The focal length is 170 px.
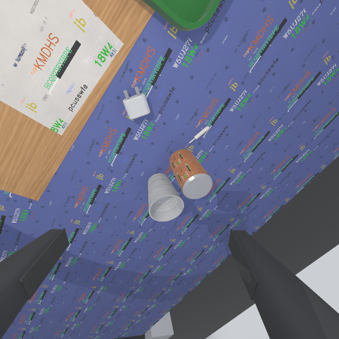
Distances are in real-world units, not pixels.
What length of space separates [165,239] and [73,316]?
593 millimetres

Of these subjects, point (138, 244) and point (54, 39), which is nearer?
point (54, 39)

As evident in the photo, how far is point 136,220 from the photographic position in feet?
1.722

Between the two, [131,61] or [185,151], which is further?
[185,151]

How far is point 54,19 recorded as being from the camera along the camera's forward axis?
0.254 metres

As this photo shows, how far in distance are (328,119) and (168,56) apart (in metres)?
0.510

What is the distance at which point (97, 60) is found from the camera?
291 millimetres

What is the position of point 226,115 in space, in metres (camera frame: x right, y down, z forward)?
(0.137, -0.130, 0.408)

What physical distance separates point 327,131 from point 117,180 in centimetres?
64.4

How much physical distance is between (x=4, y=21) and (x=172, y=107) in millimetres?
285

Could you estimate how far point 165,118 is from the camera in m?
0.375

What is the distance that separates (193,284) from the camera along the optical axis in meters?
0.877

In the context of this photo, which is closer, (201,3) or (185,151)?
(201,3)

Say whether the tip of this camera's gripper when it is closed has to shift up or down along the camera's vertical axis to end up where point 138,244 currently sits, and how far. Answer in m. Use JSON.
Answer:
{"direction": "down", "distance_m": 0.230}

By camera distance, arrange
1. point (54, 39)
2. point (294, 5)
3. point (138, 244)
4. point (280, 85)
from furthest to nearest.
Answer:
point (138, 244) > point (280, 85) > point (294, 5) > point (54, 39)

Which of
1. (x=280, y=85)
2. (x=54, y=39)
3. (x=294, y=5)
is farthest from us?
(x=280, y=85)

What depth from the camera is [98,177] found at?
16.30 inches

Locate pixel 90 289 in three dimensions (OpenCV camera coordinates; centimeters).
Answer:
(-31.5, 47.9, 67.0)

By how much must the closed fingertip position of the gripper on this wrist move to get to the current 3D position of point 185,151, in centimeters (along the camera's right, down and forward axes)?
(5.0, -8.0, 32.7)

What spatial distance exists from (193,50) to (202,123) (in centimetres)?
14.6

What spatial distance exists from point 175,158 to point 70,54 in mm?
273

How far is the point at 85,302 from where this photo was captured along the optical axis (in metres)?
0.712

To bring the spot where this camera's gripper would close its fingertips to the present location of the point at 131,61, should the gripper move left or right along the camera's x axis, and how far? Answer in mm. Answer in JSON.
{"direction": "left", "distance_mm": 59}

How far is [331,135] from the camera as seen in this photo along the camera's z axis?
53.2 centimetres

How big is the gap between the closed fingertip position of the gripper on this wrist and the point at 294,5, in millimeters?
485

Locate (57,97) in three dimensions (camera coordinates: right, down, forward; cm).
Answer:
(-20.4, -13.1, 30.6)

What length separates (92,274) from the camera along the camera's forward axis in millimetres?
619
